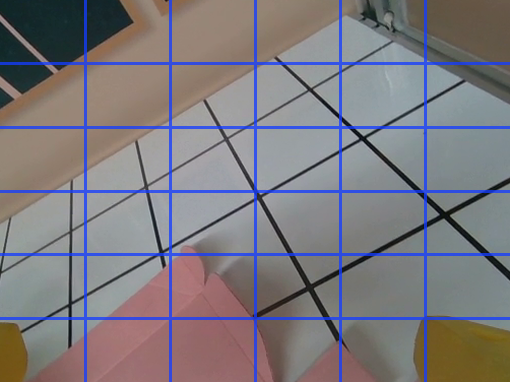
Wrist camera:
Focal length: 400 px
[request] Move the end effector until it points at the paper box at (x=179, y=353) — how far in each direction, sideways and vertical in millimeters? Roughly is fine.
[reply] Left by 24 mm and down by 157 mm.
